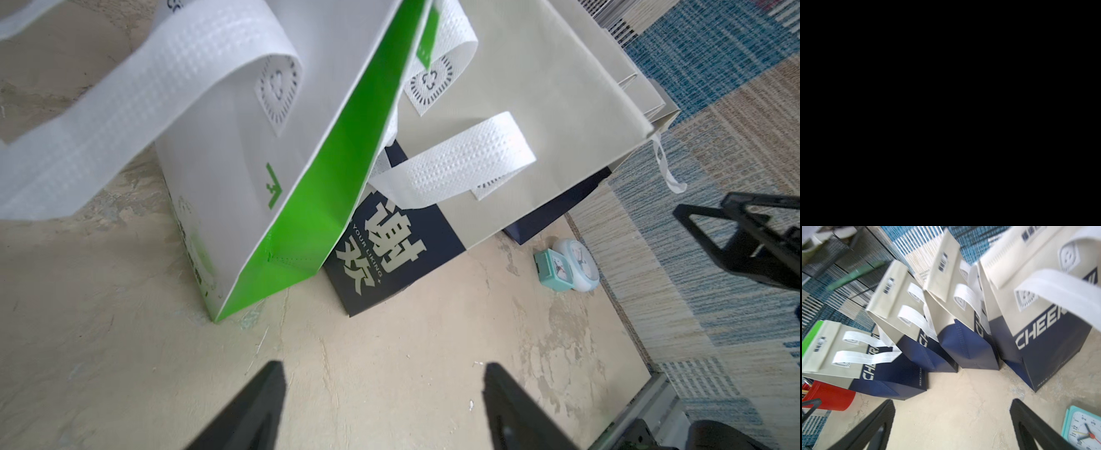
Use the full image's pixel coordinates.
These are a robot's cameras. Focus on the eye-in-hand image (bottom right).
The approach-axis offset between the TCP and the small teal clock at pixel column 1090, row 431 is 5.3 centimeters.
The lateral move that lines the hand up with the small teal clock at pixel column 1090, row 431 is 21.2 centimeters right.
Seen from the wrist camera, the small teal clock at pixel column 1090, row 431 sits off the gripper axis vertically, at 12.3 centimeters down.
